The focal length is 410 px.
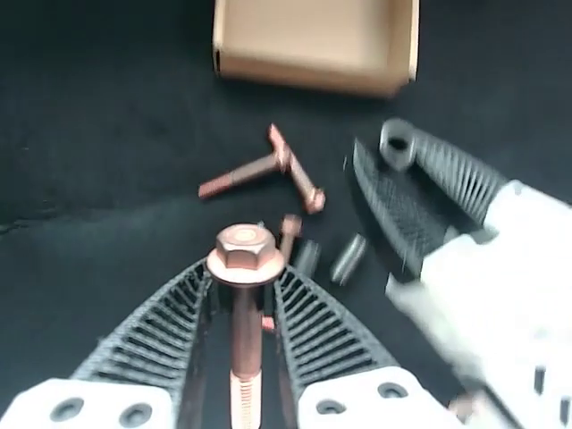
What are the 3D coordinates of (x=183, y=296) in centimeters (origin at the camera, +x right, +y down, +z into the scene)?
(-2.5, 2.3, 10.7)

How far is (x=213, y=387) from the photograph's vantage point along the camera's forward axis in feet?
0.97

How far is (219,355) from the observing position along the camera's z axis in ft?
0.98

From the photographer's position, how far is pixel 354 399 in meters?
0.07

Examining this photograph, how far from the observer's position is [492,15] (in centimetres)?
37.4

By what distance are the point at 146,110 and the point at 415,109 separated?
222 mm

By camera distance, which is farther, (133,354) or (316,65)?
(316,65)

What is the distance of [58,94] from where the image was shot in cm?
31.0

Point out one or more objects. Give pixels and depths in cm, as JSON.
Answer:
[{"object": "bolt", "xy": [243, 296], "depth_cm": 11.7}]

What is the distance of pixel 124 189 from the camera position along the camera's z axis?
30.6cm

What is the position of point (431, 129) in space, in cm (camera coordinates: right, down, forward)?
(13.1, -6.9, 34.8)

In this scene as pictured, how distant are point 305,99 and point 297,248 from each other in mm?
124

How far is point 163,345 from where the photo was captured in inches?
3.55

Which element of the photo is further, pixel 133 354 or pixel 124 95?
pixel 124 95

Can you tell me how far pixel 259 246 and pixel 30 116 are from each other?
10.81 inches

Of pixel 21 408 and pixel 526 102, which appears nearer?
pixel 21 408

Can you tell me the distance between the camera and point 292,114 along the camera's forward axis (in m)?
0.33

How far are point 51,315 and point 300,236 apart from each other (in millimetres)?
188
